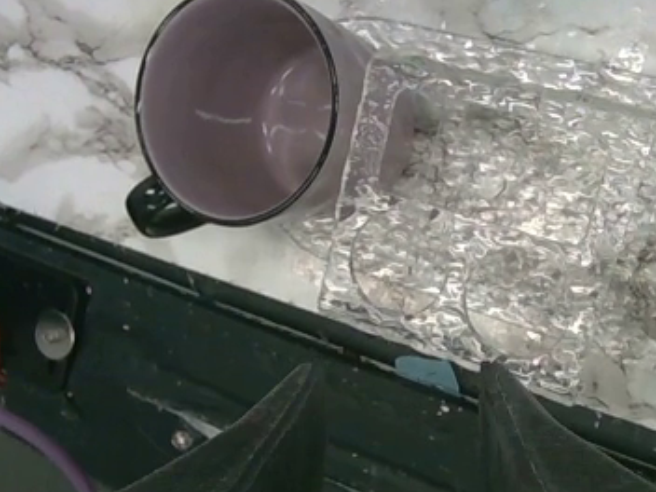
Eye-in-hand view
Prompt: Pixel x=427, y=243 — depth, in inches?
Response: 13.4 in

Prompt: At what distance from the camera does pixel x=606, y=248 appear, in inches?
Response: 11.8 in

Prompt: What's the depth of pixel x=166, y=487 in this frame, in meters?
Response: 0.089 m

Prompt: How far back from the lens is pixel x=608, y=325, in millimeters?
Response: 302 mm

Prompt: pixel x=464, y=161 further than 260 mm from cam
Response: yes

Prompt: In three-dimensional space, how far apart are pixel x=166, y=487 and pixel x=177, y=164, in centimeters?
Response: 22.9 cm

